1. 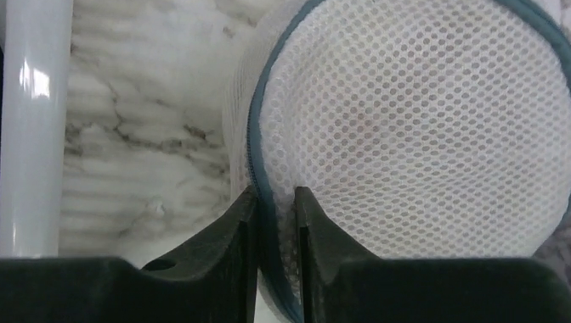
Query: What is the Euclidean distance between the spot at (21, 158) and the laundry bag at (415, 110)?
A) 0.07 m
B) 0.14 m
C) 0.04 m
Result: B
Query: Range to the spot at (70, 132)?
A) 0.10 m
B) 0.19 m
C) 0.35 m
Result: B
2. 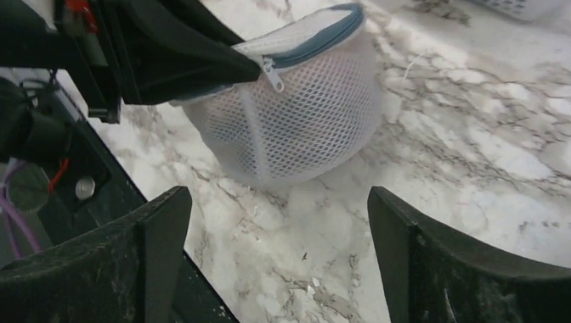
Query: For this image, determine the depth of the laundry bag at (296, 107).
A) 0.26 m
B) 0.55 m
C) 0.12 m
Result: A
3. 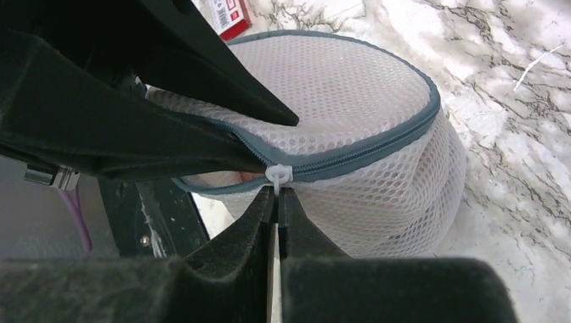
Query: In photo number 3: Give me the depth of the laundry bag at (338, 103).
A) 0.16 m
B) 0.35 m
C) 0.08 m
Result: A
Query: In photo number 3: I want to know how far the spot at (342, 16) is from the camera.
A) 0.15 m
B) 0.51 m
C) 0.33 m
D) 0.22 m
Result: C
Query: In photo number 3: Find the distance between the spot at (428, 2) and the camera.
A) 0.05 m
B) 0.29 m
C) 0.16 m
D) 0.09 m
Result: B
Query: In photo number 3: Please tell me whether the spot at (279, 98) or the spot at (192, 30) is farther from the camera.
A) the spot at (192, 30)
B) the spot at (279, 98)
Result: B
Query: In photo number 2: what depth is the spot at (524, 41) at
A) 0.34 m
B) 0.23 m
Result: A
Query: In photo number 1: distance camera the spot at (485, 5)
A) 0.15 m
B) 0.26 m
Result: A
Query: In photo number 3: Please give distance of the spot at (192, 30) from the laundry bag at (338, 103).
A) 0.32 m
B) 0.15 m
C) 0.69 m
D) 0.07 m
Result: D
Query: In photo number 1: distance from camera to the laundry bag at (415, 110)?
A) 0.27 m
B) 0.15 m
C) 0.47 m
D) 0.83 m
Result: B
